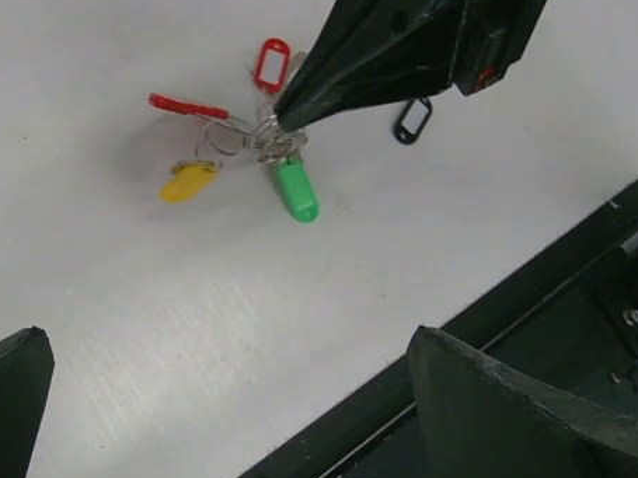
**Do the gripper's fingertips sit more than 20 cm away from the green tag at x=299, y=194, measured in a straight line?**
Yep

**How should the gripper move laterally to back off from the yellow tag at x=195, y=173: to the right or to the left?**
right

